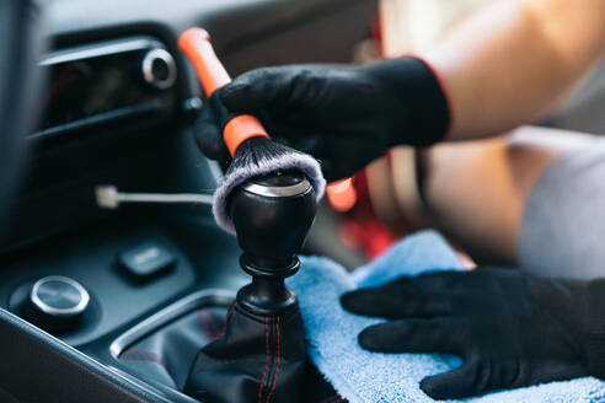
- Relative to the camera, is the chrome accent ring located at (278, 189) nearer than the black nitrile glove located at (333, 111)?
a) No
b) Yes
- b)
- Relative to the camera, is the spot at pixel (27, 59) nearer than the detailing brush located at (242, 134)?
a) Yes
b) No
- a)
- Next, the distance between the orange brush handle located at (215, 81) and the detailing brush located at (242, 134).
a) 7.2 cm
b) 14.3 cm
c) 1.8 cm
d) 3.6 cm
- a)
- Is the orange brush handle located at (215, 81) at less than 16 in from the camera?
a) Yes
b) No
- b)
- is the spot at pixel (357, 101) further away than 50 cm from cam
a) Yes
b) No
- a)
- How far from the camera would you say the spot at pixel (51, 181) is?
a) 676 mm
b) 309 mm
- a)
